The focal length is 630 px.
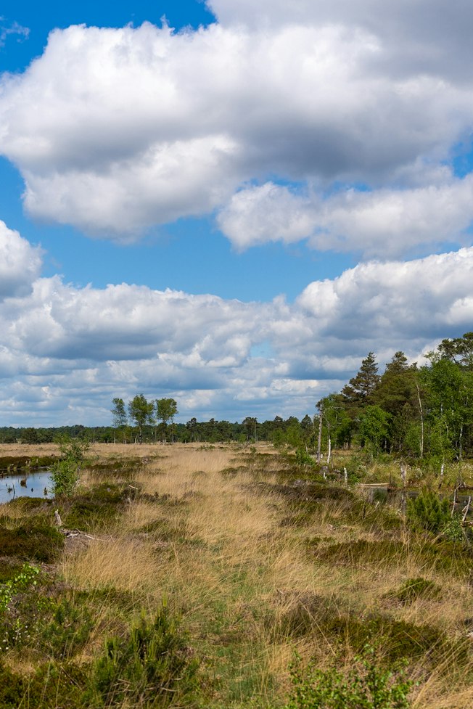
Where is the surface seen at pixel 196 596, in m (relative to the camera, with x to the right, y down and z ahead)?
(-0.60, 3.59, 9.60)

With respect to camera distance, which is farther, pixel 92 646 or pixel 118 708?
pixel 92 646

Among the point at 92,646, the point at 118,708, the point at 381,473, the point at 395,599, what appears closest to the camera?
the point at 118,708

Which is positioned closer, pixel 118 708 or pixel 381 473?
pixel 118 708

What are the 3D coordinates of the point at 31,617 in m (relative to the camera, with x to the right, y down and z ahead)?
(-2.61, 3.36, 8.23)

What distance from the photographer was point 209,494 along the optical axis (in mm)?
22194

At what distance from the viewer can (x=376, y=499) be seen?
26754mm

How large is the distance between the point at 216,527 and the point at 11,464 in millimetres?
35315

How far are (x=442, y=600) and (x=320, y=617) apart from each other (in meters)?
2.38

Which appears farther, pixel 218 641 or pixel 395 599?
pixel 395 599

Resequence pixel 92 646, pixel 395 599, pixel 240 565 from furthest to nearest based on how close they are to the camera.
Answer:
pixel 240 565 > pixel 395 599 > pixel 92 646

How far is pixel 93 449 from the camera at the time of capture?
220 ft

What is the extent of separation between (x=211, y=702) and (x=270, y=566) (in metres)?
5.79

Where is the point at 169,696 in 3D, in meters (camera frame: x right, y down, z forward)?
(-0.59, 3.00, 5.73)

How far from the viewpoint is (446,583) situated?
10.8 meters

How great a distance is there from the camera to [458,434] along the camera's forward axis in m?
50.0

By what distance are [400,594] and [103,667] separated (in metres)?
5.41

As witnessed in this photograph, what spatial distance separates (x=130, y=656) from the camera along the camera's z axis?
602cm

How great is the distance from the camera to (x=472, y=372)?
57.4 meters

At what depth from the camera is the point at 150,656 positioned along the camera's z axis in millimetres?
5923

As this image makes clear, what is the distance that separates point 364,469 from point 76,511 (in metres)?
21.5

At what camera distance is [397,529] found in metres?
16.4

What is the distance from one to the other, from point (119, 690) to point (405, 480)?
29.8m
